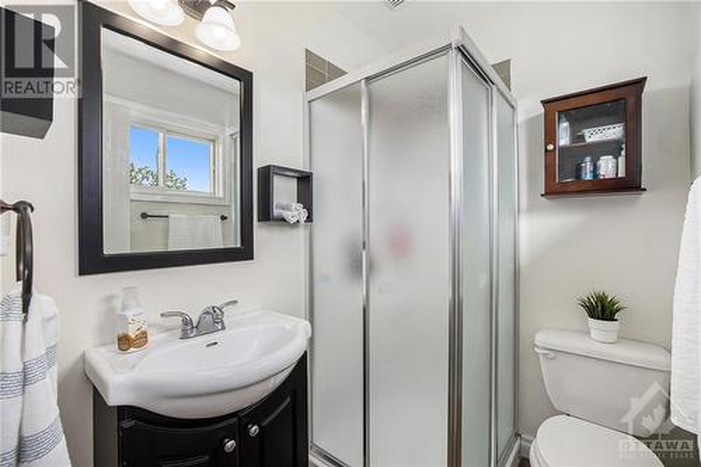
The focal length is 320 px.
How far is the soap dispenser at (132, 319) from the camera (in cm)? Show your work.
Edge pixels: (132, 287), (131, 351)
Actual span ≈ 20.1 cm
Apparent span = √((132 - 131)² + (351 - 287)²) = 64 px
Depth = focal length · actual span / apparent span = 320 · 20.1 / 64 = 100.5 cm
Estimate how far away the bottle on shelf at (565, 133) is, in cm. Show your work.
Edge pixels: (564, 116), (563, 146)
Actual span ≈ 15.2 cm
Apparent span = √((564 - 563)² + (146 - 116)²) = 30 px
Depth = focal length · actual span / apparent span = 320 · 15.2 / 30 = 162.1 cm
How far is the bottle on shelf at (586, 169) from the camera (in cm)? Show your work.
Edge pixels: (587, 155), (587, 180)
Actual span ≈ 11.9 cm
Apparent span = 180 - 155 = 25 px
Depth = focal length · actual span / apparent span = 320 · 11.9 / 25 = 152.3 cm
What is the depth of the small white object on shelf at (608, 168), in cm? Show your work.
Edge pixels: (606, 155), (606, 178)
Actual span ≈ 11.3 cm
Apparent span = 178 - 155 = 23 px
Depth = focal length · actual span / apparent span = 320 · 11.3 / 23 = 157.2 cm
